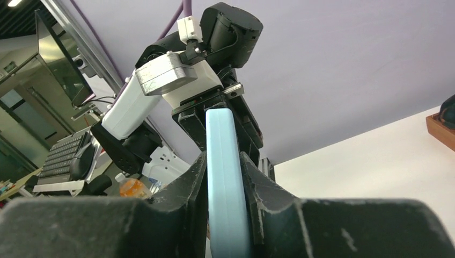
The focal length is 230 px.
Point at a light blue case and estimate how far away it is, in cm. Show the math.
Location: (228, 214)
Opposite edges: (208, 184), (242, 182)
Span in pixels = √((242 − 208)² + (184 − 182)²) = 34 px
Actual span ≈ 1.3 cm
Depth = focal length × actual span / span in pixels = 230 × 1.3 / 34 = 8.8 cm
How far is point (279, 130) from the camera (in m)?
0.763
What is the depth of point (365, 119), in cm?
70.8
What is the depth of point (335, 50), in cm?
62.3
